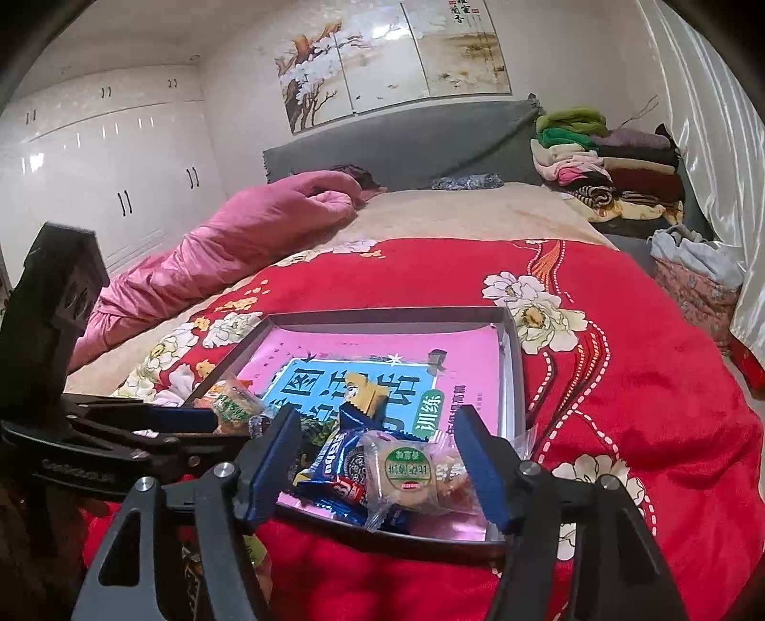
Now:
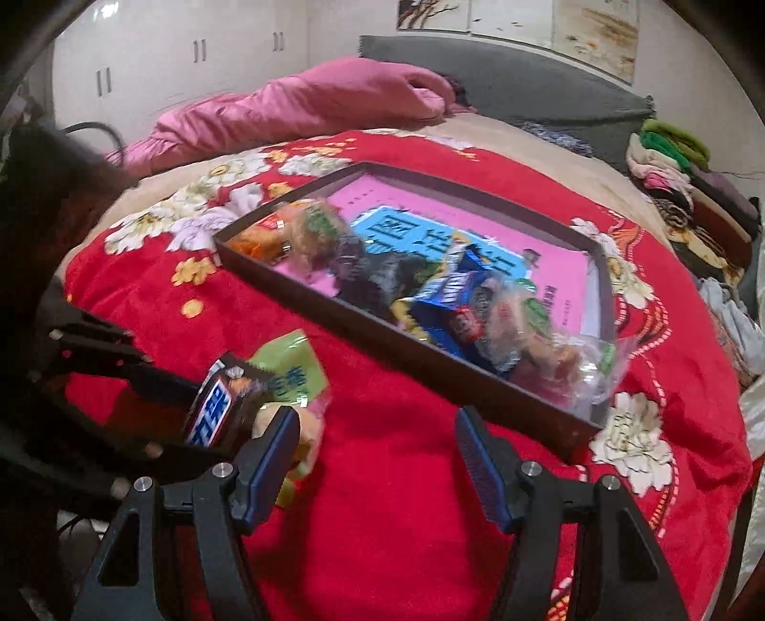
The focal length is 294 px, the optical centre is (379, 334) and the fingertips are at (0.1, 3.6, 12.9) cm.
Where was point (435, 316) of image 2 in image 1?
[320, 490]
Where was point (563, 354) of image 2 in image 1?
[451, 483]
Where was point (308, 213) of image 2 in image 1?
[219, 403]
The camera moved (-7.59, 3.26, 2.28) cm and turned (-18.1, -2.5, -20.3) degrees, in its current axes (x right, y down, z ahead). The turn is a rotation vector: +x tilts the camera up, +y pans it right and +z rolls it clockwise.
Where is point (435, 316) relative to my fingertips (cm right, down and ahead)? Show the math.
In image 1: (320, 490)
Lens distortion: too large to triangulate
Depth by eye ≈ 14.6 cm
Right of the camera = (x - centre x) × depth / focal length = (435 - 379) × 14.6 / 294 = 2.8 cm
Down from the camera = (y - centre y) × depth / focal length = (316 - 334) × 14.6 / 294 = -0.9 cm
From the fingertips = (right, down, depth) - fingertips = (2.8, -0.9, 14.6) - (0.1, 3.6, 12.9) = (2.7, -4.5, 1.7) cm
Between the fingers? no
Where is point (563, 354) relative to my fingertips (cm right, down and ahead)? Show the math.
In image 1: (451, 483)
Lens distortion: too large to triangulate
Depth by eye ≈ 13.1 cm
Right of the camera ≈ 9.6 cm
Down from the camera ≈ 1.0 cm
From the fingertips = (right, down, depth) - fingertips = (9.6, 1.0, 13.1) - (0.1, 3.6, 12.9) = (9.5, -2.6, 0.2) cm
Between the fingers? no
